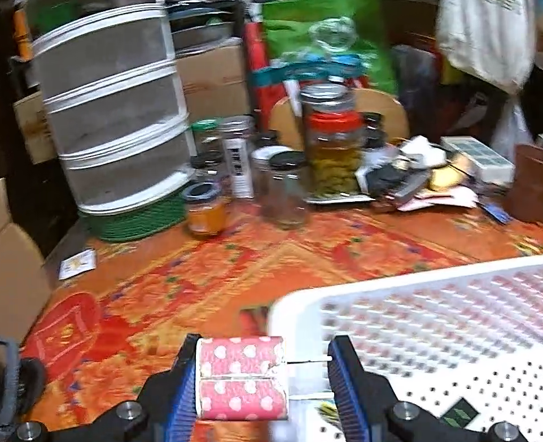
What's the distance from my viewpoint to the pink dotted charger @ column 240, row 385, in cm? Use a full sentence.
Relative to the camera, the pink dotted charger @ column 240, row 385 sits at a depth of 10 centimetres.
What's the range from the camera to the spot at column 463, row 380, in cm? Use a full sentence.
The estimated depth of the spot at column 463, row 380 from the camera is 26 centimetres.
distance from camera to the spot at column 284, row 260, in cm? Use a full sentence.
The spot at column 284, row 260 sits 48 centimetres from the camera.
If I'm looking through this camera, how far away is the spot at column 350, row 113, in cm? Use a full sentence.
The camera is separated from the spot at column 350, row 113 by 54 centimetres.
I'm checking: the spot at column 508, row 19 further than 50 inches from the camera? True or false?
false
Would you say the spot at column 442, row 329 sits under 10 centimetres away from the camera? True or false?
false
